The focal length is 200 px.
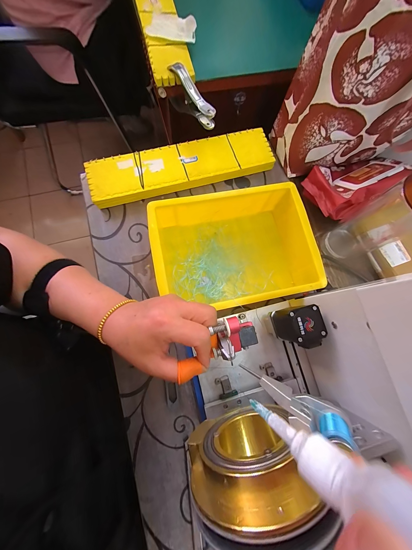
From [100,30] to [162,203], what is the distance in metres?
0.722

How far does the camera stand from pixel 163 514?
283mm

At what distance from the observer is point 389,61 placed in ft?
0.790

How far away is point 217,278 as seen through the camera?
0.353m

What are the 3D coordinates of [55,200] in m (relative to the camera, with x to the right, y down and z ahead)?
(-0.878, -0.434, 1.183)

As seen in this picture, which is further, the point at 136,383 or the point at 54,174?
the point at 54,174

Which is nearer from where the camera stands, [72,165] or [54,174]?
[54,174]

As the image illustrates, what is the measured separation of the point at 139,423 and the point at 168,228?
318 millimetres

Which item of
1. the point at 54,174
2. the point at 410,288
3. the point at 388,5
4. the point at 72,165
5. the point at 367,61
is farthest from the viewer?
the point at 72,165

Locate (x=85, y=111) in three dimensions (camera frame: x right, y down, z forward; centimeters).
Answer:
(-47.1, -63.5, 78.9)

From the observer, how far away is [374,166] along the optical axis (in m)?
0.382

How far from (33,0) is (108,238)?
0.783 m

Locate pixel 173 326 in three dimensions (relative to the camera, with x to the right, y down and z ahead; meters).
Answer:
(-0.031, 0.049, 0.193)

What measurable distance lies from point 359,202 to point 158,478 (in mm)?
532

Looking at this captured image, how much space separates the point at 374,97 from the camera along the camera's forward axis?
273 mm

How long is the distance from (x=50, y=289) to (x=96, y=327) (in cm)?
8.2

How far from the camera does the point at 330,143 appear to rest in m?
0.342

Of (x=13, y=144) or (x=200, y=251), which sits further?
(x=13, y=144)

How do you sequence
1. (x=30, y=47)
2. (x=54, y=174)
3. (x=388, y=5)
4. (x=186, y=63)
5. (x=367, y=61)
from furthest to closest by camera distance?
(x=54, y=174)
(x=30, y=47)
(x=186, y=63)
(x=367, y=61)
(x=388, y=5)

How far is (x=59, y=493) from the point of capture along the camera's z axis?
157 millimetres

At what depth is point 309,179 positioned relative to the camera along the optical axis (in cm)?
38.8

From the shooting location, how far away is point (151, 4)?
388 millimetres

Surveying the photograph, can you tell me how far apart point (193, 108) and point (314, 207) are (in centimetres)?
29.5
